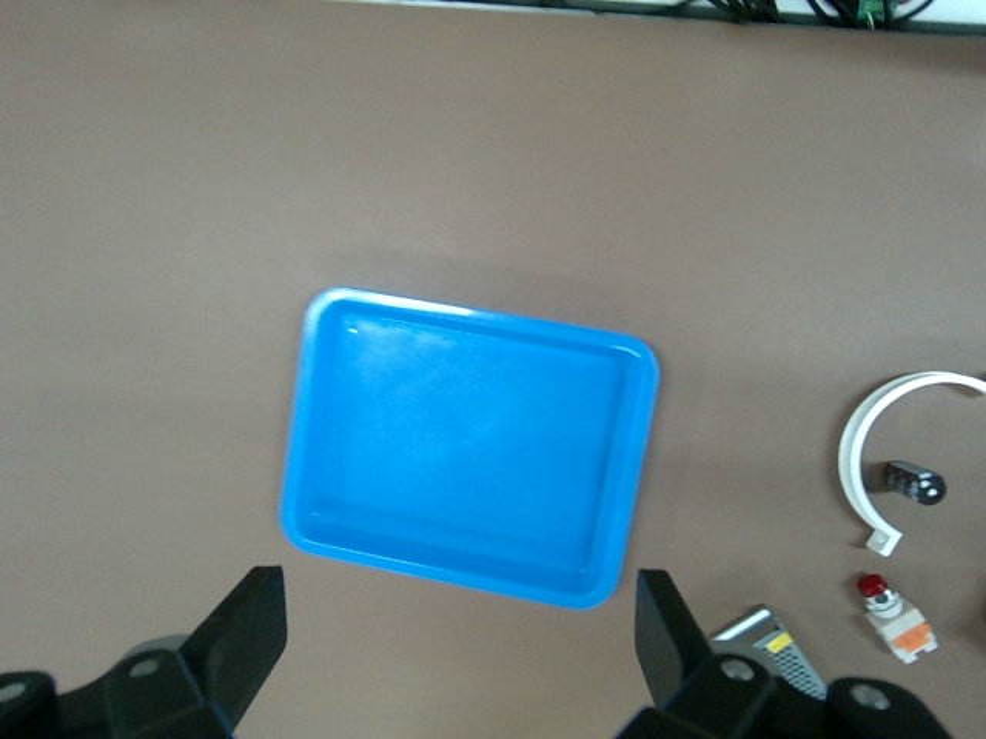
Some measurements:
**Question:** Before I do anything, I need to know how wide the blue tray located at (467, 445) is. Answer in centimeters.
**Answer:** 33.1 cm.

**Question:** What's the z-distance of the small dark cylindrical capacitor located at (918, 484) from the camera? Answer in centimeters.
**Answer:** 51.2 cm.

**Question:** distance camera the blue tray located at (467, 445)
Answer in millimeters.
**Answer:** 590 mm.

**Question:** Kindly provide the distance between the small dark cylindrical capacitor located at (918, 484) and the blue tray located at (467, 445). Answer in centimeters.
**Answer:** 40.3 cm.

